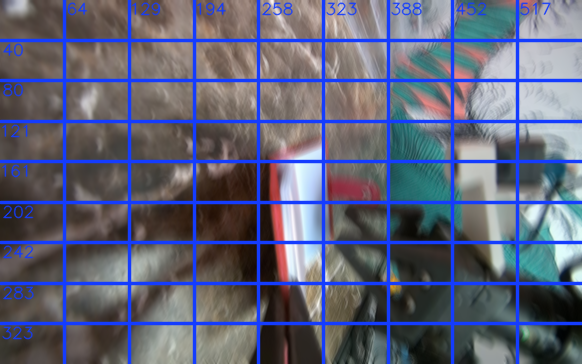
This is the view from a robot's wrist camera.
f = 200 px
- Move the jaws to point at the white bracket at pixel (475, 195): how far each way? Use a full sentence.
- Relative to where the gripper currently aims, the white bracket at pixel (475, 195) lies 0.143 m right and 0.008 m up.
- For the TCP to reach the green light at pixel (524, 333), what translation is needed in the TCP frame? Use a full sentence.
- To bring the fingertips to the green light at pixel (524, 333), the gripper must move 0.173 m right, 0.072 m down and 0.020 m forward.
